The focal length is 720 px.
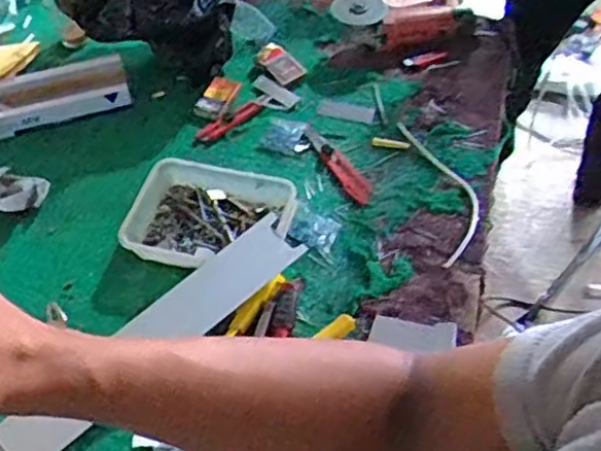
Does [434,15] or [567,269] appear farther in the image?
[567,269]

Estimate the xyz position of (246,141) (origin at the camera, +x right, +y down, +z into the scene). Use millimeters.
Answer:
(-90, -139, 1194)

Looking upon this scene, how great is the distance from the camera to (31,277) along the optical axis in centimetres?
101.4

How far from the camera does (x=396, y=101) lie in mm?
1249

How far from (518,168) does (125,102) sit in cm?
123.4

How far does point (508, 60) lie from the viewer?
1.480m

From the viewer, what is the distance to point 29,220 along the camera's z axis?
1.066 m

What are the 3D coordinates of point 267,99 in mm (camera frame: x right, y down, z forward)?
(-59, -222, 1271)

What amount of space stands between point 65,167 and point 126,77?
0.190m

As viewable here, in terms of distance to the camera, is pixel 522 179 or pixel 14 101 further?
pixel 522 179

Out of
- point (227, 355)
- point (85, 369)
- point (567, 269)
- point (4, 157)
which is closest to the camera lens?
point (85, 369)

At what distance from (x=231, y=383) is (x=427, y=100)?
37.75 inches

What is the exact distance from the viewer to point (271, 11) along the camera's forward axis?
1410 mm

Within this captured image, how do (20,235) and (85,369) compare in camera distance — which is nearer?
(85,369)

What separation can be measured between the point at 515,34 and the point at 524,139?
686mm

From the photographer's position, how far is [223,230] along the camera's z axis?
1.046 meters

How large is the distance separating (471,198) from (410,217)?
102 mm

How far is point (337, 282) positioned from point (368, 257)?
0.210ft

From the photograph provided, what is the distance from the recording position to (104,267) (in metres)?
1.027

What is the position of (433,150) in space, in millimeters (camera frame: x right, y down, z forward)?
(214, -120, 1175)

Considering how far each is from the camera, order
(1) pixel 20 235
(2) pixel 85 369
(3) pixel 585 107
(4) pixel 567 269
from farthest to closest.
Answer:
(3) pixel 585 107
(4) pixel 567 269
(1) pixel 20 235
(2) pixel 85 369

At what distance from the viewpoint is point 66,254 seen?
3.426 ft

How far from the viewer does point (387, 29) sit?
1.322m
